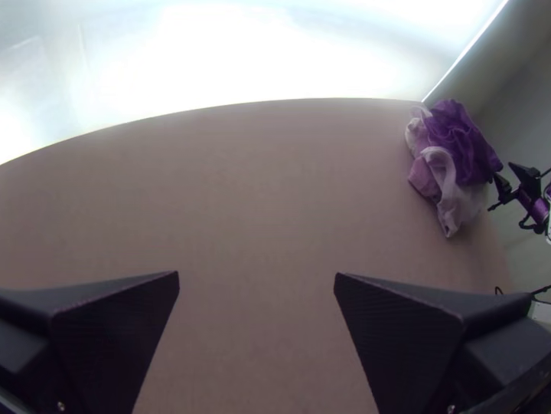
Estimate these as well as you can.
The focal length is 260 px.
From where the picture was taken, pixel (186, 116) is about 44.0 cm away.
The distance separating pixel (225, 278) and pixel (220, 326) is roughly 6.6 cm.
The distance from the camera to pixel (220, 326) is 31.2 cm.
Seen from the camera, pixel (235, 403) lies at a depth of 27.1 cm.
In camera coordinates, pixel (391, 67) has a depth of 76.1 cm.
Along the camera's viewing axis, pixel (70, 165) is 33.3 cm out.
